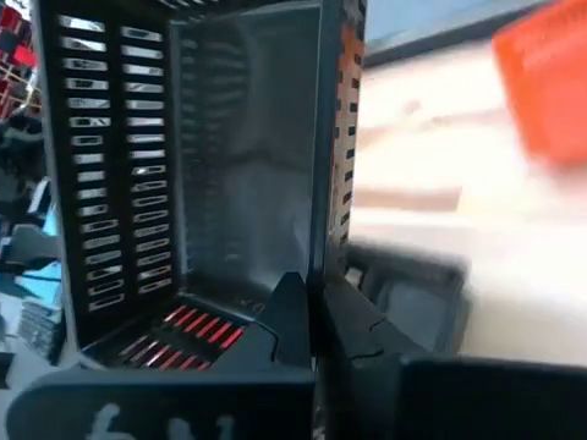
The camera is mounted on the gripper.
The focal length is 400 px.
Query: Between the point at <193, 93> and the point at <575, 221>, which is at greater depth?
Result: The point at <575, 221>.
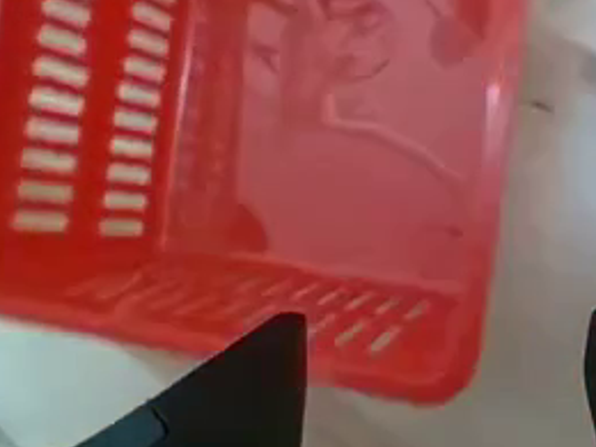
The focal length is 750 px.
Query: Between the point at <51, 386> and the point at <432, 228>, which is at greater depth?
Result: The point at <51, 386>.
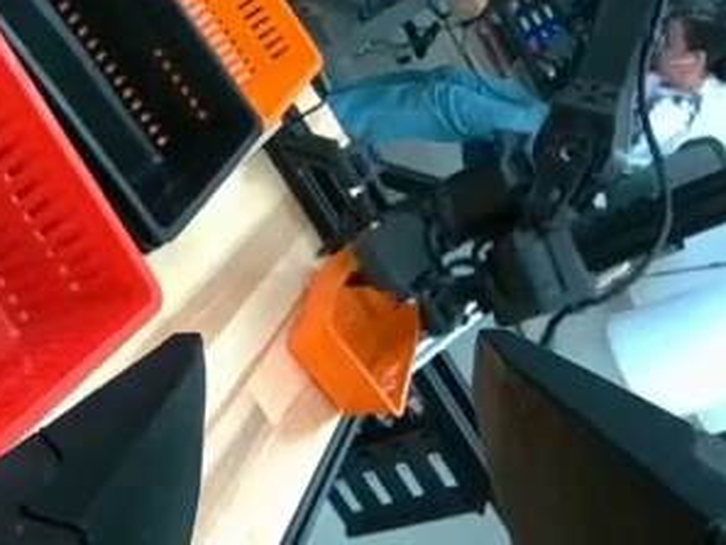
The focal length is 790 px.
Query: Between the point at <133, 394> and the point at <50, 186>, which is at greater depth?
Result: The point at <50, 186>.
